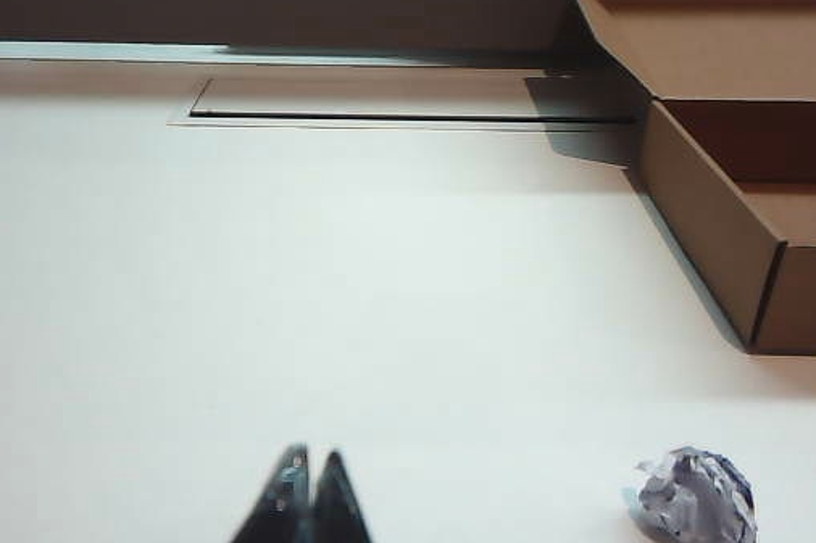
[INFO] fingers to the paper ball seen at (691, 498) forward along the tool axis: 0.110 meters
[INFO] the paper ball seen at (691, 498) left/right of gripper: Right
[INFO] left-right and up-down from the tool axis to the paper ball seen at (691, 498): 0.116 meters to the right, 0.143 meters down
